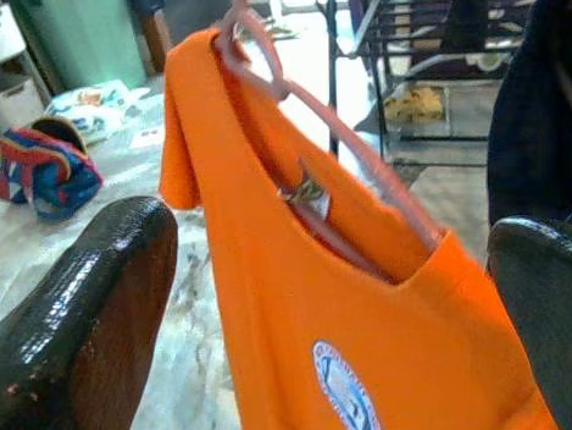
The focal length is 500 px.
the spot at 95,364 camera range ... 0.065 m
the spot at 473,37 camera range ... 0.849 m
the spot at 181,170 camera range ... 0.423 m
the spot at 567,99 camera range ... 0.289 m
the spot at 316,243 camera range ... 0.251 m
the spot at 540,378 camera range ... 0.085 m
